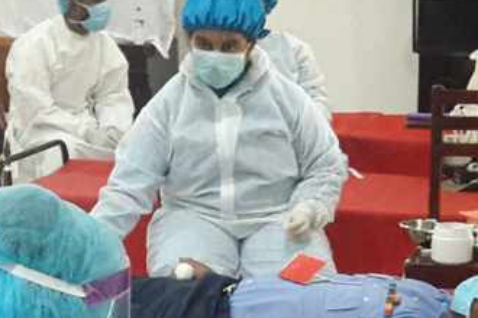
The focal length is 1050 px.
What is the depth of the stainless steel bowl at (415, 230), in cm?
291.6
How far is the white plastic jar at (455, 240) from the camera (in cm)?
268.2
